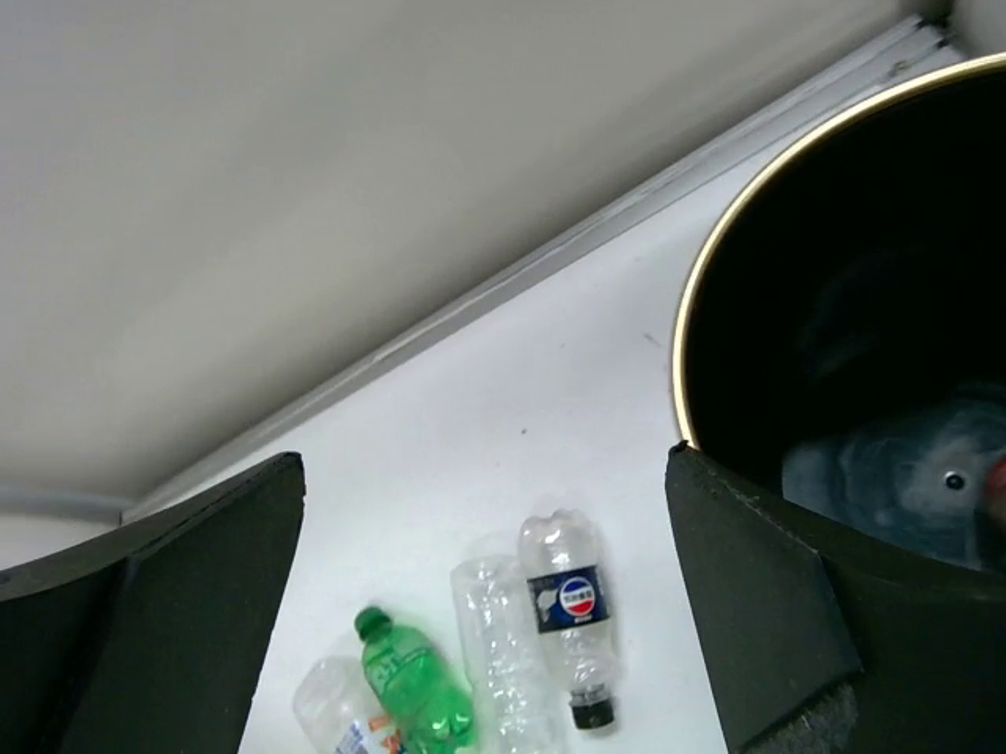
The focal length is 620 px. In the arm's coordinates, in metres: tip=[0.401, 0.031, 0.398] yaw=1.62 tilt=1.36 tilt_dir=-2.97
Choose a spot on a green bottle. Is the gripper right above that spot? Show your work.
Green bottle: at (414, 684)
Spot straight below the gripper: (773, 603)
Offset right in the picture ~ -0.278 m
Offset up in the picture ~ -0.048 m
Picture right, in the arm's axes = (cos(yaw), sin(yaw)) = (cos(1.62), sin(1.62)) = (-0.049, 0.999)
Picture up, in the arm's axes = (-sin(yaw), cos(yaw)) = (-0.999, -0.049)
Move = offset right * picture right + offset up * picture up = -0.278 * (-0.049, 0.999) + (-0.048) * (-0.999, -0.049) = (0.062, -0.275) m
Goal = tip + move = (0.401, 0.031) + (0.062, -0.275) = (0.463, -0.244) m
Length of the move = sqrt(0.062**2 + (-0.275)**2) = 0.282 m
Lined up (within 0.02 m)? 0.282 >= 0.02, so no
